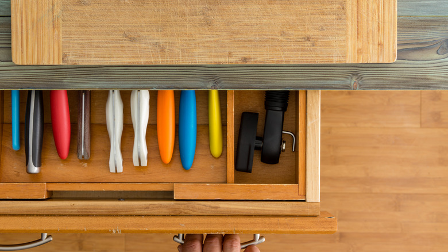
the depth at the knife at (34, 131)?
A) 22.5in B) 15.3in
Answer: A
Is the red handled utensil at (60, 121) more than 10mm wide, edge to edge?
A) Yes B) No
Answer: A
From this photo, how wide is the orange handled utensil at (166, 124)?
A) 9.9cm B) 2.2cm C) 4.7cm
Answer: B
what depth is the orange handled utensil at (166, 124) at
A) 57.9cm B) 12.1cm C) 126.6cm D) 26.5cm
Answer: A
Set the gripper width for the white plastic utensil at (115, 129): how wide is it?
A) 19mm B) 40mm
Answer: A
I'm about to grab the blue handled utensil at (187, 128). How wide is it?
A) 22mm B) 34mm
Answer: A
